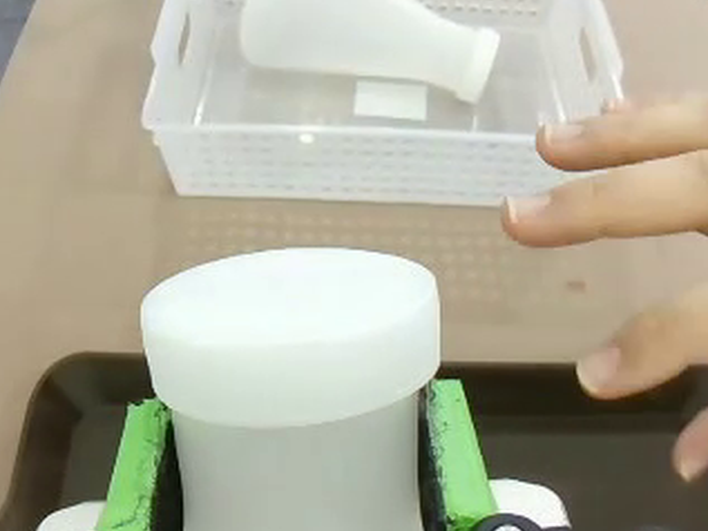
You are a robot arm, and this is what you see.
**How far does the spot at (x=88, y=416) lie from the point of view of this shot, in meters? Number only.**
0.417

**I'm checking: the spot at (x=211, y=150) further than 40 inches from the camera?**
No

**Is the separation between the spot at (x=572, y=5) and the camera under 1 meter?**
Yes

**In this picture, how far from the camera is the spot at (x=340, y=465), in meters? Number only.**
0.127

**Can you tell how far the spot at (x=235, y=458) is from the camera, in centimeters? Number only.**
12.7

